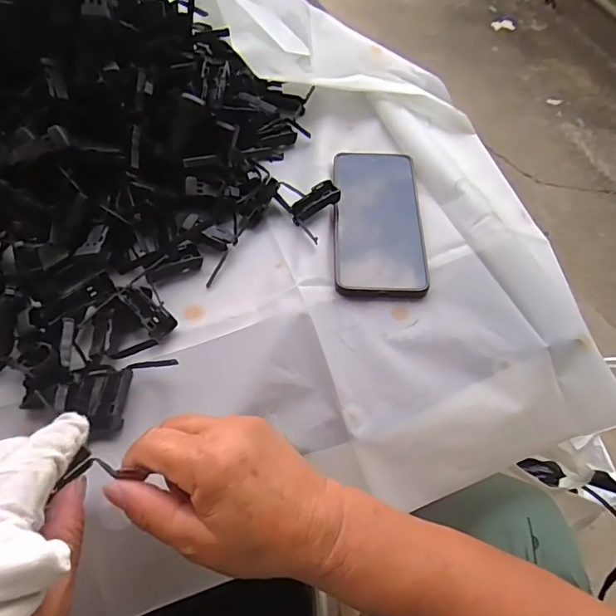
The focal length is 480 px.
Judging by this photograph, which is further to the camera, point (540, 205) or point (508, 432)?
point (540, 205)

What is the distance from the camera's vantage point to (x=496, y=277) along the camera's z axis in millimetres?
400

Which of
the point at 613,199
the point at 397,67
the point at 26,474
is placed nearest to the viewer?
the point at 26,474

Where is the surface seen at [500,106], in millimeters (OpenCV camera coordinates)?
(577, -605, 1446)

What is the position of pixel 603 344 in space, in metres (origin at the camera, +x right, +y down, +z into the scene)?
(0.657, 0.080, 1.072)

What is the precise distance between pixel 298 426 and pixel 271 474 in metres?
0.09

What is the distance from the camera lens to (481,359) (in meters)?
0.36

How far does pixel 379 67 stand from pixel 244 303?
326mm

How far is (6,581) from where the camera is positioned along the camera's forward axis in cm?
18.5

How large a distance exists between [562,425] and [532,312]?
8.7cm

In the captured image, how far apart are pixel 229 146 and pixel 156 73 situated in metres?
0.10

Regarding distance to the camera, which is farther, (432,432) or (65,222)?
(65,222)

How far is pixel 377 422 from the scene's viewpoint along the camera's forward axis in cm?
33.6

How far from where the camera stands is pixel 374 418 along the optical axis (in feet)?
1.11

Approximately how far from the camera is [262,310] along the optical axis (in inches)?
14.95

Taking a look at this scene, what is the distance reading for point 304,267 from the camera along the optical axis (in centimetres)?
39.8

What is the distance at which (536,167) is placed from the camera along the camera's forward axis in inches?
55.38

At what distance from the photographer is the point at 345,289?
15.62 inches

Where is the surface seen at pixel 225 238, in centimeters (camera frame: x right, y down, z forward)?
(-6.9, -5.8, 40.5)

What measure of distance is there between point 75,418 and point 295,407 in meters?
0.14

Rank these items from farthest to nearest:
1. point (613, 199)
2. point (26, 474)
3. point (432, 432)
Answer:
point (613, 199)
point (432, 432)
point (26, 474)

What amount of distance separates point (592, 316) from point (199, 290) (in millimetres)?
994

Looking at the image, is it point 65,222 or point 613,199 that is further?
point 613,199
